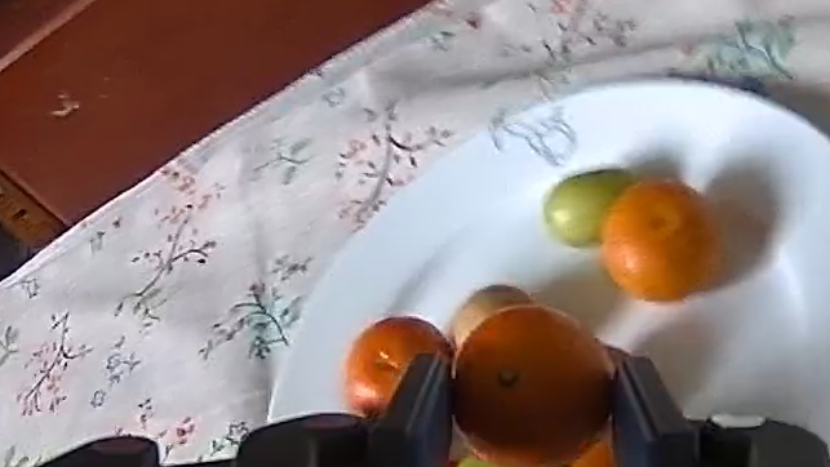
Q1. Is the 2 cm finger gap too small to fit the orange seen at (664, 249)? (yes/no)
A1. Yes

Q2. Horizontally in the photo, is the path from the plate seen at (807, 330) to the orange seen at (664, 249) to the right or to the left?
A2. Left

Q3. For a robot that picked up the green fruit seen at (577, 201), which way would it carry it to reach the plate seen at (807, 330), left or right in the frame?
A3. Right

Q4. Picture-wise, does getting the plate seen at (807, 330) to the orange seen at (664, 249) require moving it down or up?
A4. Up

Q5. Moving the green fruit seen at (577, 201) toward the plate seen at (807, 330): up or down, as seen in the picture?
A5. Down

